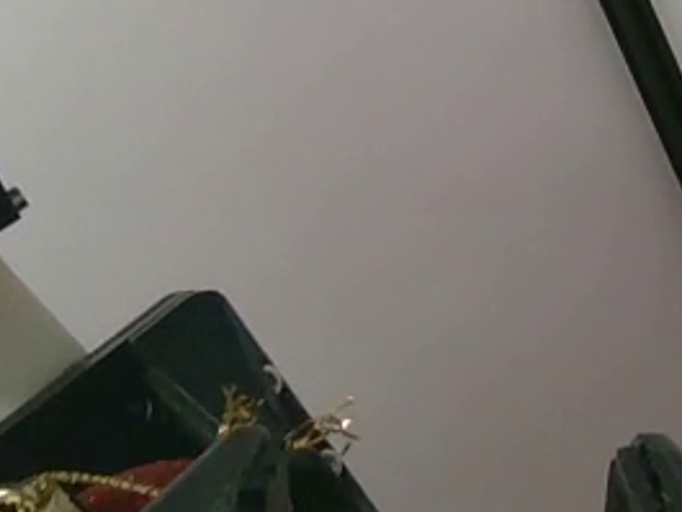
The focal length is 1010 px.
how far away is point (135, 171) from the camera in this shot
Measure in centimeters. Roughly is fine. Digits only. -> 73
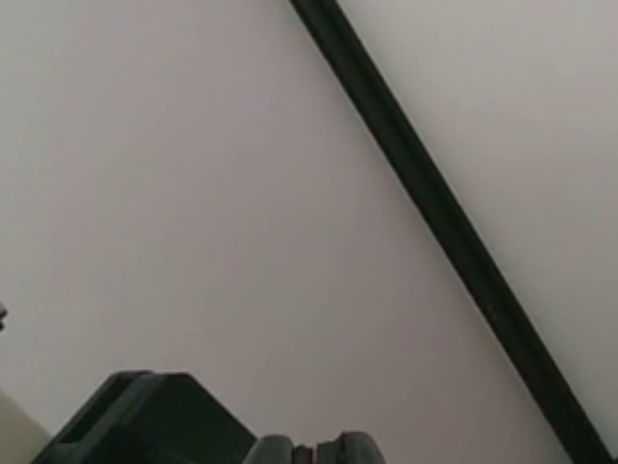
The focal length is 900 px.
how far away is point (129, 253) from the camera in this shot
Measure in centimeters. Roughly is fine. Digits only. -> 77
